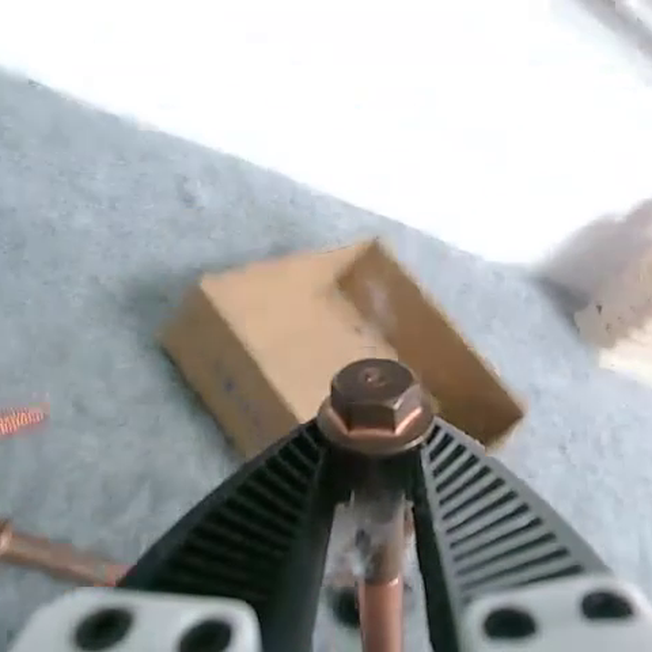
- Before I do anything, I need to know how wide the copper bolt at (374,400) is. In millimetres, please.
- Probably around 20 mm.
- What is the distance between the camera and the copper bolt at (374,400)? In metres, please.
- That's 0.111 m.
